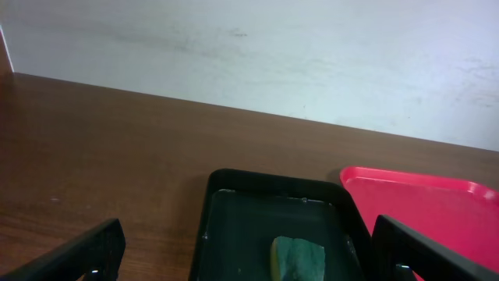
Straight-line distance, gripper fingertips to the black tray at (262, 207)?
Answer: Roughly 10 in.
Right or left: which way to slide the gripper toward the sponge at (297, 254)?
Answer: Right.
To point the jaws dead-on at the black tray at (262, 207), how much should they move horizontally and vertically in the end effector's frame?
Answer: 1 in right and 6 in down.
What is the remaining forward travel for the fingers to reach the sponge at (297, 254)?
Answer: Roughly 4 in.
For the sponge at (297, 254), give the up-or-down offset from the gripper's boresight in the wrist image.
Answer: 6 in down.
